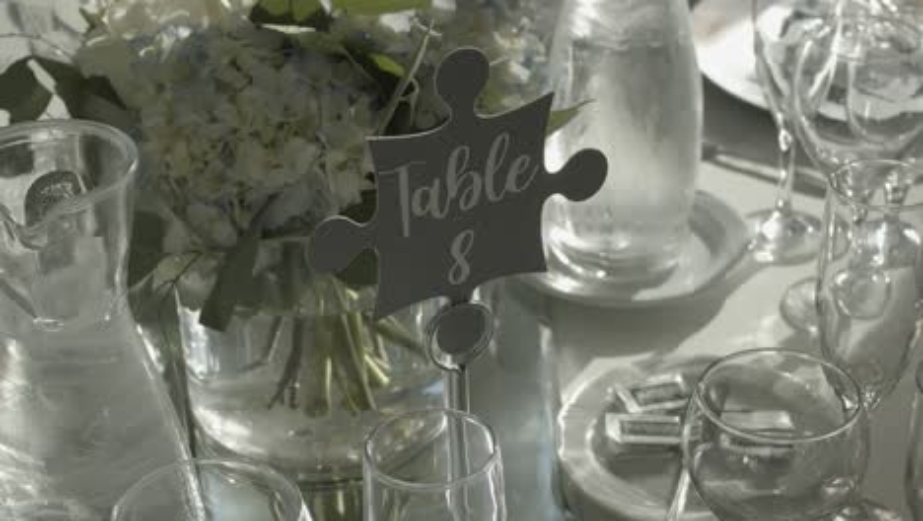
Prompt: Now find how far the silver charger plate @ <685, 277> is from the wine glass base @ <783, 237>. No need to be exact.
Response: It comes to 0.1 metres.

Prompt: At what distance from the camera does the wine glass base @ <783, 237> appear? No need to be exact.
Response: The camera is 1.7 metres from the wine glass base @ <783, 237>.

